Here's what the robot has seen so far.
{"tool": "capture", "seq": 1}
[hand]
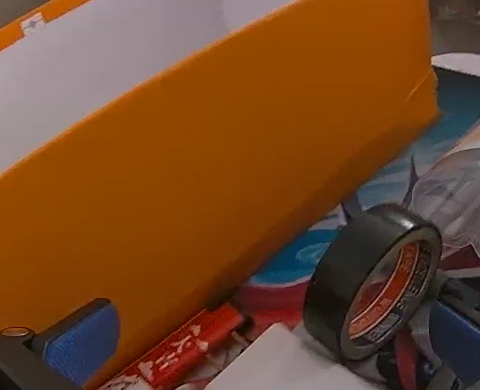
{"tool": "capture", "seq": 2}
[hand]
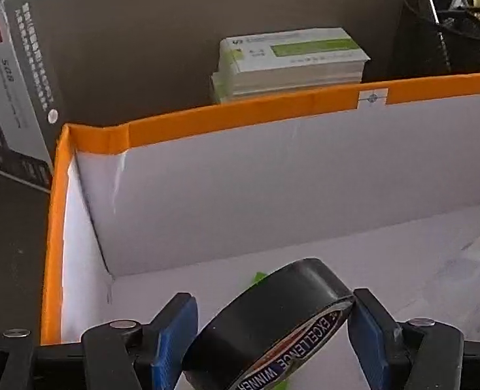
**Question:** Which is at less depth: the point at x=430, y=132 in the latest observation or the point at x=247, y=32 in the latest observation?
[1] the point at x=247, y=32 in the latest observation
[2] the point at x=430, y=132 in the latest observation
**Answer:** [2] the point at x=430, y=132 in the latest observation

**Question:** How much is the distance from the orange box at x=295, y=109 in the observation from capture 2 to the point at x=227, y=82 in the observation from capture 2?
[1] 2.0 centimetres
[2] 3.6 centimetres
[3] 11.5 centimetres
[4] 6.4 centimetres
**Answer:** [3] 11.5 centimetres

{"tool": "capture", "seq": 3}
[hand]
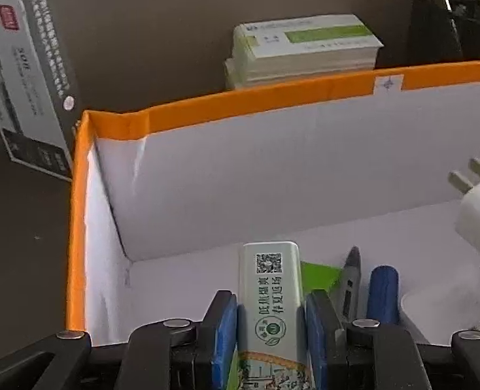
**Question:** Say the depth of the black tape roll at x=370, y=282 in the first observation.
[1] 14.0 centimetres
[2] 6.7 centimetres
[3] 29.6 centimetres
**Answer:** [1] 14.0 centimetres

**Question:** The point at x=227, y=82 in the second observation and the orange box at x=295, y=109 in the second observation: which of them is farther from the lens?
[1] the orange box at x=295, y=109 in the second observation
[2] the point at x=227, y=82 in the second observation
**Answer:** [2] the point at x=227, y=82 in the second observation

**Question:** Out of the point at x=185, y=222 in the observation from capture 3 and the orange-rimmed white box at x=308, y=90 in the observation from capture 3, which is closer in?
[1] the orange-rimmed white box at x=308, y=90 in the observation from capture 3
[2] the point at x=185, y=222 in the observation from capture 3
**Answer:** [1] the orange-rimmed white box at x=308, y=90 in the observation from capture 3

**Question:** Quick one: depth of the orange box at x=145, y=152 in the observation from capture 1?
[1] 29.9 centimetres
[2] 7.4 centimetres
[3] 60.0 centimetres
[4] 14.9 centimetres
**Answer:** [4] 14.9 centimetres

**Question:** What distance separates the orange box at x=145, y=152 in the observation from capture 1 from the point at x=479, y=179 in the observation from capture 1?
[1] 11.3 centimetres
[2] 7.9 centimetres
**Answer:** [1] 11.3 centimetres

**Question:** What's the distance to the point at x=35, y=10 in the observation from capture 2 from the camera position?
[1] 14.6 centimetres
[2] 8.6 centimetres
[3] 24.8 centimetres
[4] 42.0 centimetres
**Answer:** [3] 24.8 centimetres

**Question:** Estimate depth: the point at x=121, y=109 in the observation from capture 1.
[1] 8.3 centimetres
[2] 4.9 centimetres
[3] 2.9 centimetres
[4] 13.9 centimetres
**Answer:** [4] 13.9 centimetres

